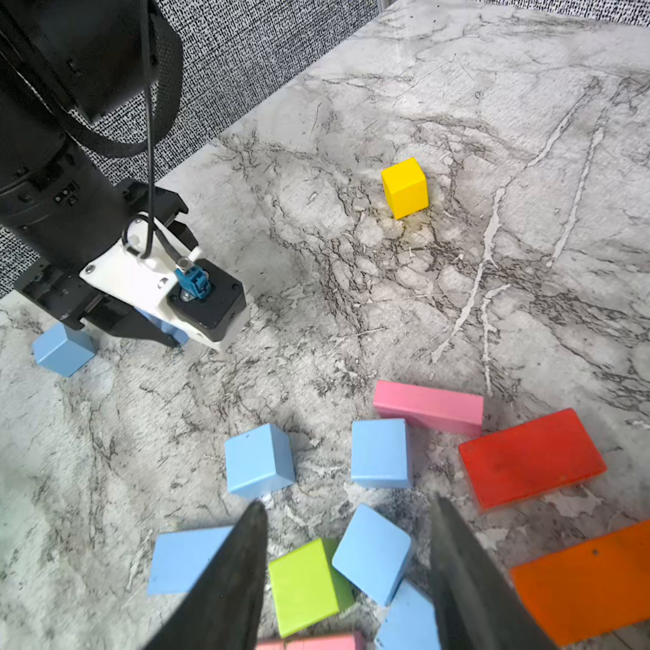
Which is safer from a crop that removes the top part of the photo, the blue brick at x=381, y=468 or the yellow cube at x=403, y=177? the blue brick
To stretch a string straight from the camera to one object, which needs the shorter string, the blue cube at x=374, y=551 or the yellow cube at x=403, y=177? the blue cube
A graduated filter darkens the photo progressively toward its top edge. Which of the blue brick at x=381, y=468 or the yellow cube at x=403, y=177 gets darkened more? the yellow cube
